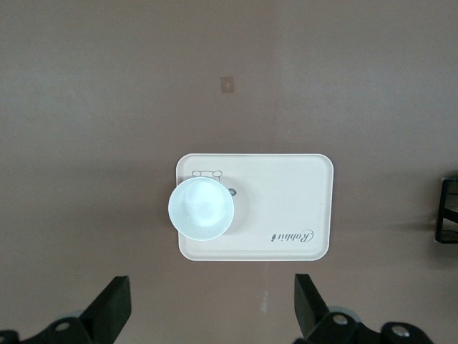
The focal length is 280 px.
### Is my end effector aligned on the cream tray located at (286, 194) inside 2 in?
no

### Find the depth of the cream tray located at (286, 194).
21.8 in

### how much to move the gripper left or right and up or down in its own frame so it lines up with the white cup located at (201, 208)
left by 1.9 in, down by 1.4 in

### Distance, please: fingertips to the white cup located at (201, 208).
15.1 in

